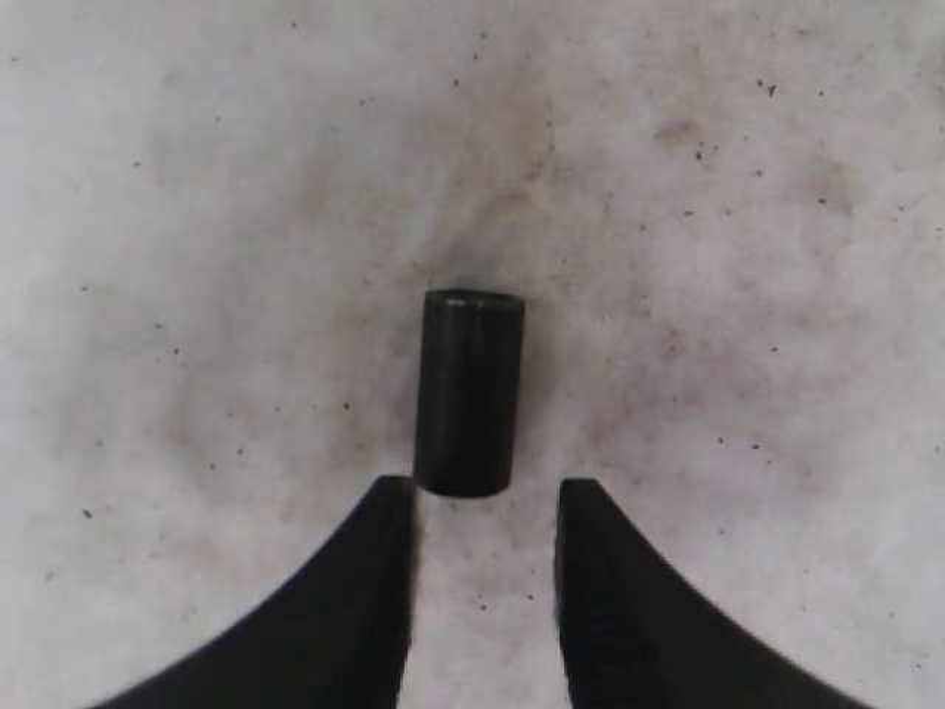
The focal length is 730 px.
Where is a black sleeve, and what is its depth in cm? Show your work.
Location: (470, 390)
Endpoints: (461, 498), (475, 290)
Span in the image = √((475 − 461)² + (498 − 290)²) = 208 px
Physical span ≈ 3.6 cm
Depth = focal length × physical span / span in the image = 730 × 3.6 / 208 = 12.6 cm
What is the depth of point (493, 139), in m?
0.130
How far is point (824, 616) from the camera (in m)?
0.152
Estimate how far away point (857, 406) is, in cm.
14.6
